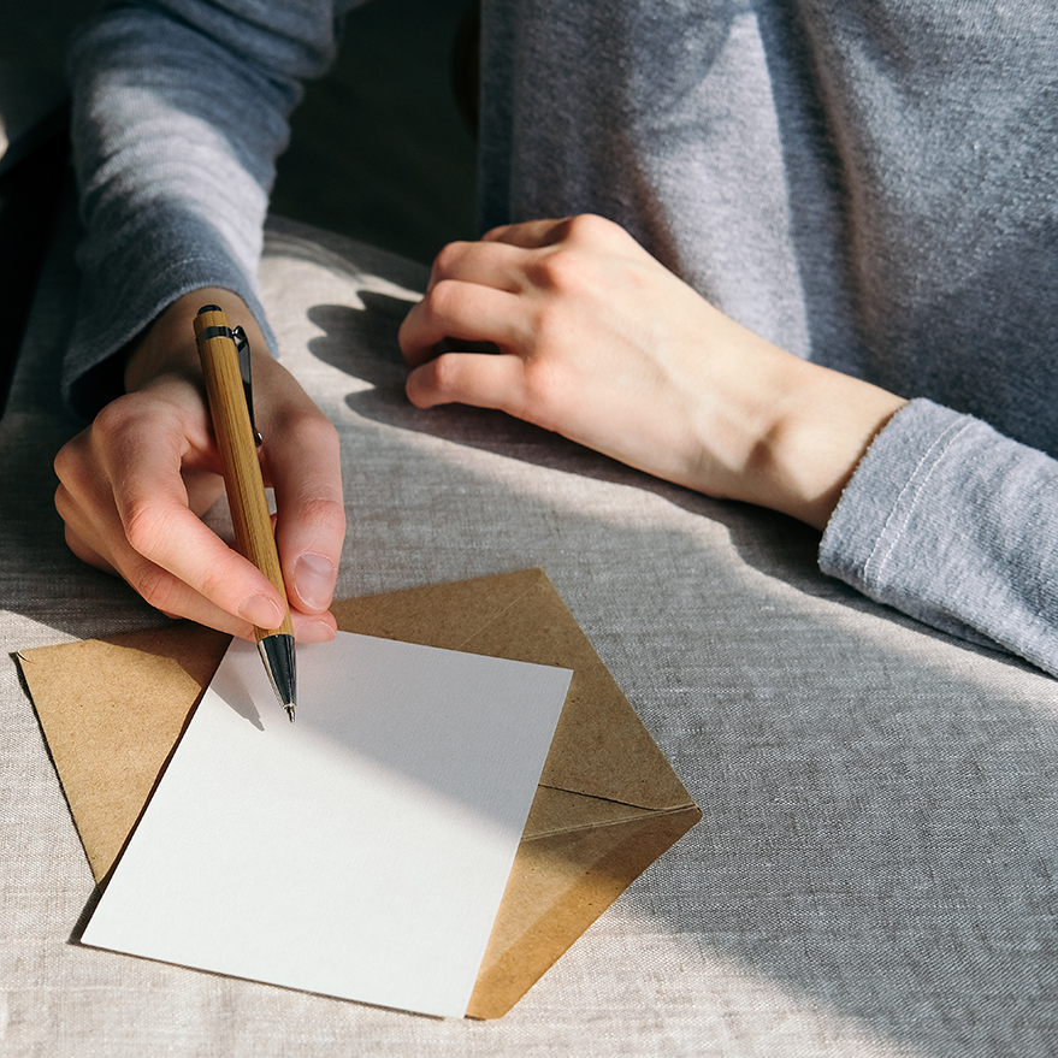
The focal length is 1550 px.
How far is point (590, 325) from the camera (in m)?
0.54
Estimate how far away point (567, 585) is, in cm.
49.3
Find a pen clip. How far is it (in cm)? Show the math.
Position in the image: (247, 376)
Edge pixels: (237, 325), (258, 447)
Span in pixels = √((258 - 237)² + (447 - 325)²) = 124 px
Physical span ≈ 3.9 cm
Distance = focal length · physical span / span in pixels = 1550 · 3.9 / 124 = 48.8 cm
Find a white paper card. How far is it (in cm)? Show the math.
Position in the image: (342, 825)
Edge pixels: (95, 945), (567, 685)
Span in pixels = √((567 - 95)² + (945 - 685)²) = 539 px
Physical span ≈ 14.5 cm
Distance = focal length · physical span / span in pixels = 1550 · 14.5 / 539 = 41.7 cm
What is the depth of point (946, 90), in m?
0.52
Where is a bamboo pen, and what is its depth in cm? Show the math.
Position in the image: (244, 482)
Edge pixels: (211, 305), (291, 719)
Span in pixels = √((291 - 211)² + (719 - 305)²) = 422 px
Physical span ≈ 12.7 cm
Distance = focal length · physical span / span in pixels = 1550 · 12.7 / 422 = 46.6 cm
